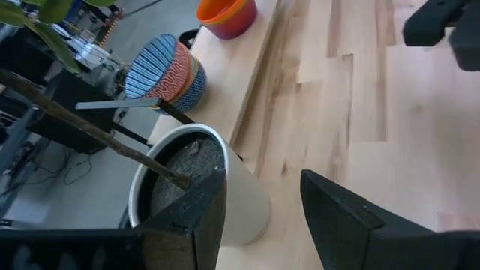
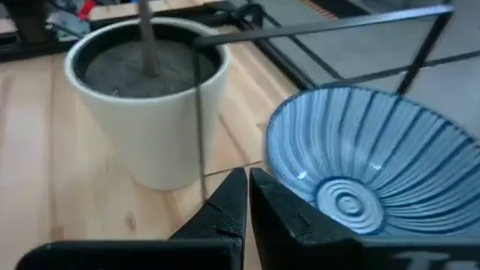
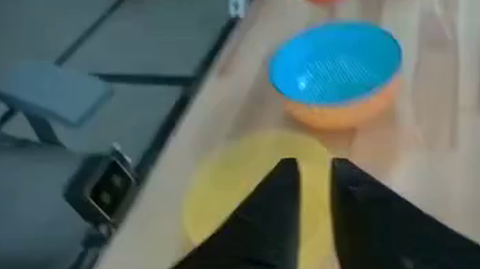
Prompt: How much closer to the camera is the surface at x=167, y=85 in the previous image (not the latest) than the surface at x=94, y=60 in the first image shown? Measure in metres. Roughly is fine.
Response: 3.3 m

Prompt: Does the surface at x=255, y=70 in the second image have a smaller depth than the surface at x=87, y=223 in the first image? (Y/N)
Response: Y

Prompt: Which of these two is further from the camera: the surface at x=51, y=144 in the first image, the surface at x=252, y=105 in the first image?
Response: The surface at x=51, y=144 in the first image

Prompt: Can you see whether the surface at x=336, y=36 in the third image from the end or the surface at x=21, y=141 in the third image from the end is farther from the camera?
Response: The surface at x=21, y=141 in the third image from the end

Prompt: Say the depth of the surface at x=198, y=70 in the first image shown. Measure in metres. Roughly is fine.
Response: 0.4 m

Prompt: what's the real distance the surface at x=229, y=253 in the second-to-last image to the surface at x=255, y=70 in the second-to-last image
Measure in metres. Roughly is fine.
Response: 0.5 m

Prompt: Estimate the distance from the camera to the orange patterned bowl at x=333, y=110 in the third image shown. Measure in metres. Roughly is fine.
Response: 0.4 m

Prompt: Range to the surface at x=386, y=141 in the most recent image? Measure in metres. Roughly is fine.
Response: 0.4 m

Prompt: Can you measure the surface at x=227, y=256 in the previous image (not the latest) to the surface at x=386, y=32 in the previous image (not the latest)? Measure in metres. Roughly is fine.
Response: 3.1 m

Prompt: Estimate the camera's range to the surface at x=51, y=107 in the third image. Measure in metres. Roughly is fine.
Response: 0.7 m

